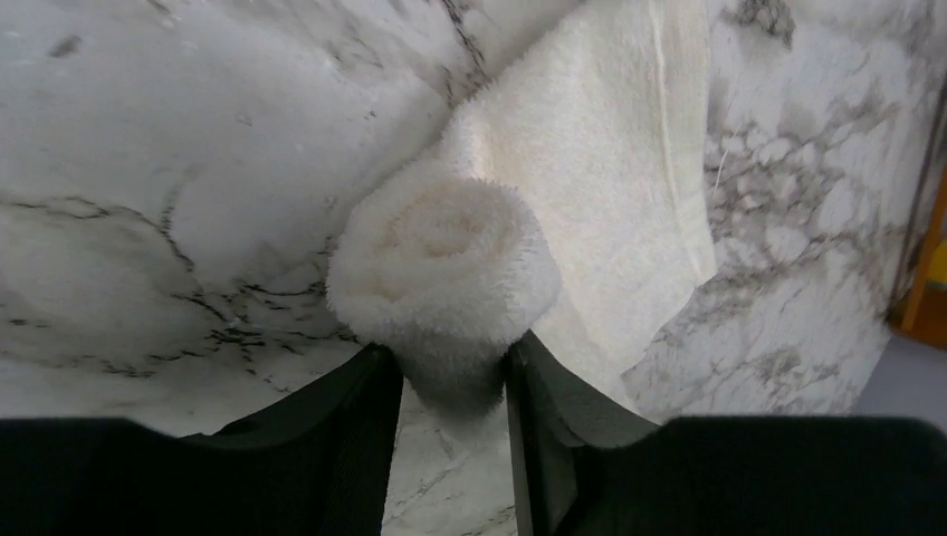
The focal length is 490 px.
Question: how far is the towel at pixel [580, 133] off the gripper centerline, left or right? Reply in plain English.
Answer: The arm's lateral step to align the jaws with the towel at pixel [580, 133] is 4.5 centimeters to the right.

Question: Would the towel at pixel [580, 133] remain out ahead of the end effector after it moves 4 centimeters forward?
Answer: yes

